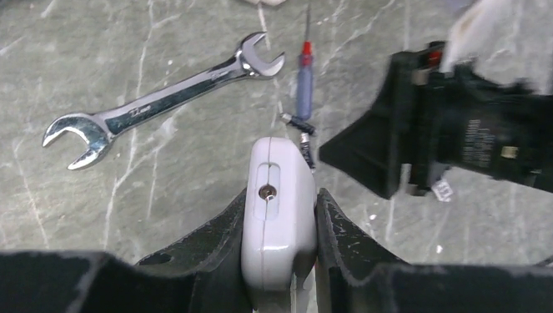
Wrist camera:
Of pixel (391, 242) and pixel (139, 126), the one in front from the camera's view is pixel (139, 126).
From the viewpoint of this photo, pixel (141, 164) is 318 mm away.
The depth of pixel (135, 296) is 43 mm.
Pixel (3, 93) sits 288 mm from the camera.
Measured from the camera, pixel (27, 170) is 287 mm away.
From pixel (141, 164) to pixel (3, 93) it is 111 mm.
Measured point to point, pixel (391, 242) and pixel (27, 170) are 352 mm apart.
